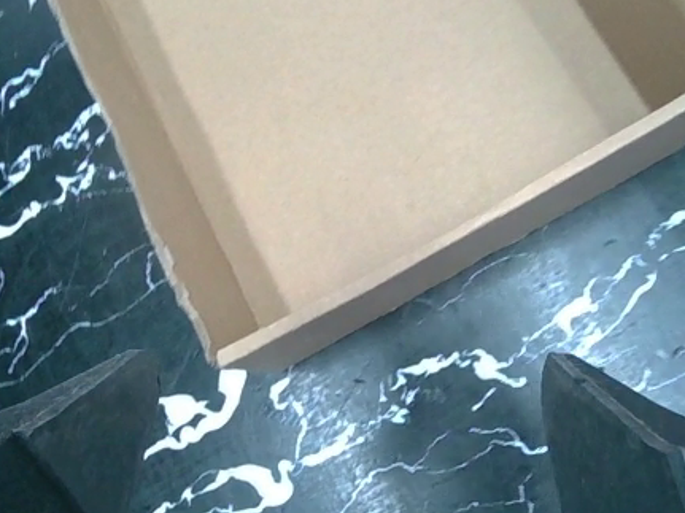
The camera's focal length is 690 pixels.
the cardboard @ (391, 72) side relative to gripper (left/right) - Right
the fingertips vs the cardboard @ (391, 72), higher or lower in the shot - Lower
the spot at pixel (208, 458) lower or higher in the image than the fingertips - Lower
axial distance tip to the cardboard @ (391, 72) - 171 mm
